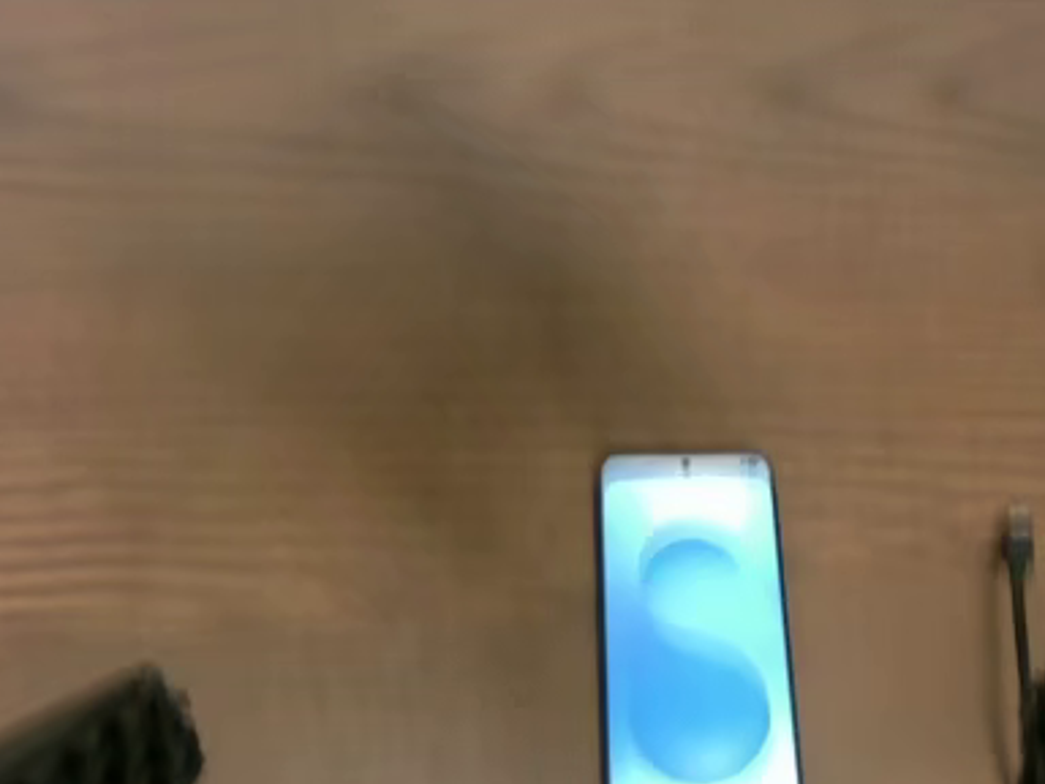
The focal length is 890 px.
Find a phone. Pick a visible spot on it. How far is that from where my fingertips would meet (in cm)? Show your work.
Where the fingertips would meet: at (608, 730), depth ≈ 9.5 cm
Phone: at (703, 766), depth ≈ 33.5 cm
Forward = object depth − fingertip depth = 33.5 − 9.5 = 24.0 cm
Right of the fingertips ≈ 3.4 cm
Down from the fingertips ≈ 9.9 cm
Straight-line distance = √(forward² + right² + down²) = √(24.0² + 3.4² + 9.9²) = 26.2 cm
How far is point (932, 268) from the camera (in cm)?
42.9
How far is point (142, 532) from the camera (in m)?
0.352
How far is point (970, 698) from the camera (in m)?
0.359
